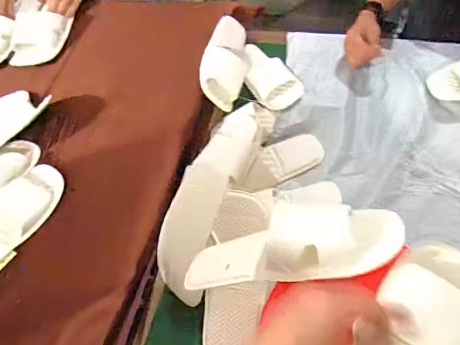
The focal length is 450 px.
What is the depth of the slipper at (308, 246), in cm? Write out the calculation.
Edge pixels: (193, 259), (405, 241)
Actual span across the line of sight ≈ 25.4 cm
Span in pixels = √((405 − 193)² + (259 − 241)²) = 213 px
Distance = focal length × actual span ÷ span in pixels = 450 × 25.4 ÷ 213 = 53.7 cm
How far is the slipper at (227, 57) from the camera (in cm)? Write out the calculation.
Edge pixels: (238, 21), (211, 102)
Actual span across the line of sight ≈ 19.1 cm
Span in pixels = √((238 − 211)² + (102 − 21)²) = 85 px
Distance = focal length × actual span ÷ span in pixels = 450 × 19.1 ÷ 85 = 101.1 cm
